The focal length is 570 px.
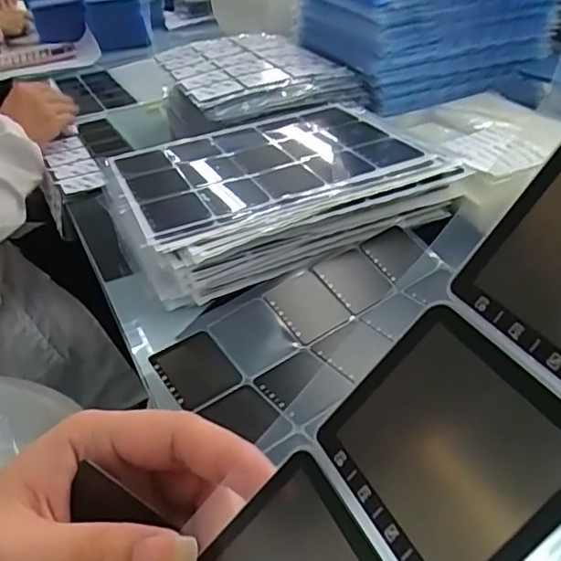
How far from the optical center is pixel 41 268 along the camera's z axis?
38.55 inches

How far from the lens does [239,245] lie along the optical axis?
0.464 m

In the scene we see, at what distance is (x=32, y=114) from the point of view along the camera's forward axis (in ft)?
2.462

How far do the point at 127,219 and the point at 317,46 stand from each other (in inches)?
16.85

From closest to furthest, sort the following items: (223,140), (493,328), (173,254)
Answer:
(493,328) < (173,254) < (223,140)

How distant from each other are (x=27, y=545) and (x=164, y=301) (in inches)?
12.39

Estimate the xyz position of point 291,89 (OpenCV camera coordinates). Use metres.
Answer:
(0.012, -0.220, 0.654)

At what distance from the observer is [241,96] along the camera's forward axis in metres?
0.648

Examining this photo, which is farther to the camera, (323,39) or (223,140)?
(323,39)

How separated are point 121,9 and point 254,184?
1031 mm

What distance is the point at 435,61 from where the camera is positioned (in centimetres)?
68.0

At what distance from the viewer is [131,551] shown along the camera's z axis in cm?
16.2

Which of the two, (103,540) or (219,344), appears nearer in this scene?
(103,540)

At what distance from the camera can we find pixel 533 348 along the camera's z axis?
0.126 metres

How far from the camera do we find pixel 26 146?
0.727 metres

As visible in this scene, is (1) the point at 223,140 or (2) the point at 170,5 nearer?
(1) the point at 223,140

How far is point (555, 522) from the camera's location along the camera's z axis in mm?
111

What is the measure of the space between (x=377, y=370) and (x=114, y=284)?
17.47 inches

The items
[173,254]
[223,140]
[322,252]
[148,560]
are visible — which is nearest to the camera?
[148,560]

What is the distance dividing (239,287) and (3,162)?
1.367 feet

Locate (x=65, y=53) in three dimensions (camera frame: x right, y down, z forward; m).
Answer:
(-0.482, -0.509, 1.278)

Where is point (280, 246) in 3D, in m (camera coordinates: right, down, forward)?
(0.000, -0.029, 0.488)

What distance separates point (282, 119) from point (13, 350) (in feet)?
1.818
